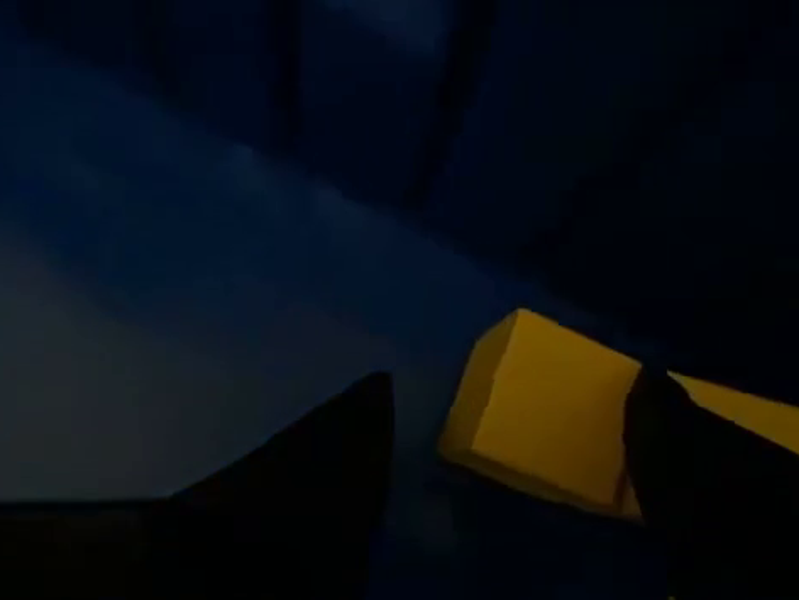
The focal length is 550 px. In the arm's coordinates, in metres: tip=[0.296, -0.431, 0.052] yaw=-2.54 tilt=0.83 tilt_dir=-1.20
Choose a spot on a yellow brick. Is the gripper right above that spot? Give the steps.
Yellow brick: pixel (544, 407)
Where the gripper would land: (507, 400)
Offset right in the image ~ 0.005 m
Offset up in the image ~ -0.003 m
Image right, in the arm's axes = (cos(yaw), sin(yaw)) = (cos(-2.54), sin(-2.54)) = (-0.824, -0.566)
Image up, in the arm's axes = (-sin(yaw), cos(yaw)) = (0.566, -0.824)
Move = offset right * image right + offset up * image up = 0.005 * (-0.824, -0.566) + (-0.003) * (0.566, -0.824) = (-0.006, 0.000) m
New position = tip + move = (0.296, -0.431) + (-0.006, 0.000) = (0.290, -0.431) m
Distance to move = sqrt((-0.006)**2 + 0.000**2) = 0.006 m
Lined up (within 0.02 m)? 0.006 < 0.02, so yes
